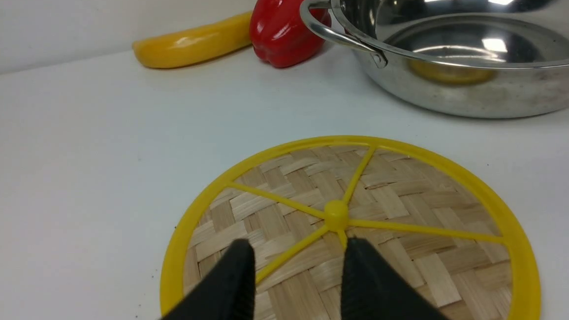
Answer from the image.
### Could you estimate how far the lid at (x=356, y=223) is from the camera (cm)?
~27.3 centimetres

### How far away from the viewer does the surface at (x=443, y=159) sit (cm)?
~32.9 centimetres

### Distance from camera to the surface at (x=468, y=216): does it exceed 11 centimetres?
Yes

### How far is the surface at (x=149, y=184) from where the picture was taken (cm)?
~35.4 centimetres

### Between the surface at (x=498, y=58) and the surface at (x=473, y=162), which is further from where the shot was taken?
The surface at (x=498, y=58)

### Camera-to-surface at (x=467, y=111) range (cm)?
~36.0 centimetres

### What's the range from the camera to the surface at (x=338, y=79) (cm)?
~44.6 centimetres

